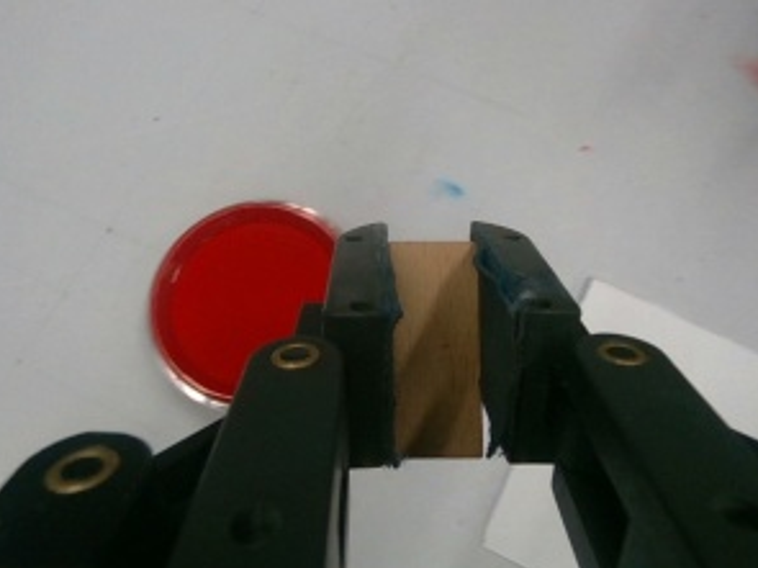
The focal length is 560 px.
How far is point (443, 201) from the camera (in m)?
0.225
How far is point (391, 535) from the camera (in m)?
0.190
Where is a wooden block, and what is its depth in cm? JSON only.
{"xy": [438, 348], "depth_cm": 9.4}
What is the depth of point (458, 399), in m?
0.093
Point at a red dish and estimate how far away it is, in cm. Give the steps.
Location: (242, 301)
Opposite edges: (164, 364), (304, 210)
Size in the image = sqrt((304 - 164)^2 + (364 - 210)^2) = 208 px
True size ≈ 7.4 cm
Depth = focal length * true size / size in the image = 560 * 7.4 / 208 = 19.9 cm
